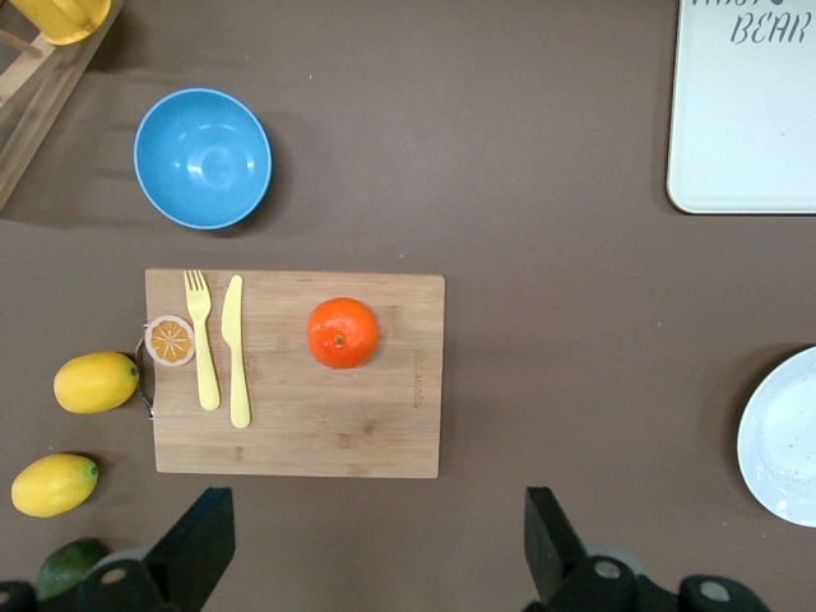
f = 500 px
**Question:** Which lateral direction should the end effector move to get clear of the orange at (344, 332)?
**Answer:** right

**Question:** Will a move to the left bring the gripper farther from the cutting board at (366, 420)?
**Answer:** nope

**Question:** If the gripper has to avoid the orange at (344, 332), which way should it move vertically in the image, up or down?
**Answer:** down

